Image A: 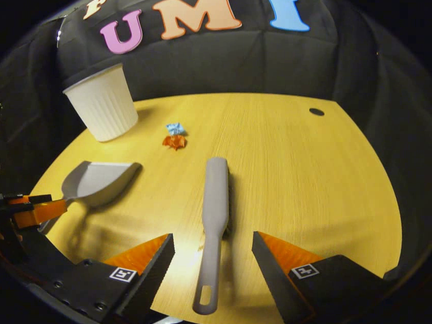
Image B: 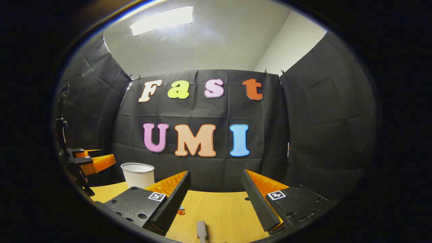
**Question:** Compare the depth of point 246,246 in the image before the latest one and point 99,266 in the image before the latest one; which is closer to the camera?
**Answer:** From the camera's viewpoint, the closer of point 246,246 in the image before the latest one and point 99,266 in the image before the latest one is point 99,266 in the image before the latest one.

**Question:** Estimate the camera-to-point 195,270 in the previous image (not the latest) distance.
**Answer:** The camera is separated from point 195,270 in the previous image (not the latest) by 179 mm.

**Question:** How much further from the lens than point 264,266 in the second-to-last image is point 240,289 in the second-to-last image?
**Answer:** The camera's distance to point 240,289 in the second-to-last image is greater than its distance to point 264,266 in the second-to-last image by 57 mm.

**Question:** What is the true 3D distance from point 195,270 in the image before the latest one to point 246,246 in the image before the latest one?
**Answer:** Going straight from point 195,270 in the image before the latest one to point 246,246 in the image before the latest one covers 82 mm.

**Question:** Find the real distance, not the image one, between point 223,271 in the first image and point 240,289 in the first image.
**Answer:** The distance of point 223,271 in the first image from point 240,289 in the first image is about 41 mm.

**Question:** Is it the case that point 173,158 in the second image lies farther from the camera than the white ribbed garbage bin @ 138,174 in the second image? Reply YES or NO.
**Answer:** YES

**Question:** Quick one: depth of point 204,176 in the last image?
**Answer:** The range from the camera to point 204,176 in the last image is 611 mm.

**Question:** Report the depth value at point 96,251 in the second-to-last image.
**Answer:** Relative to the camera, point 96,251 in the second-to-last image sits at a depth of 193 mm.

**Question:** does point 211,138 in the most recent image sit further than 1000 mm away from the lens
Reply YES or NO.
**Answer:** NO

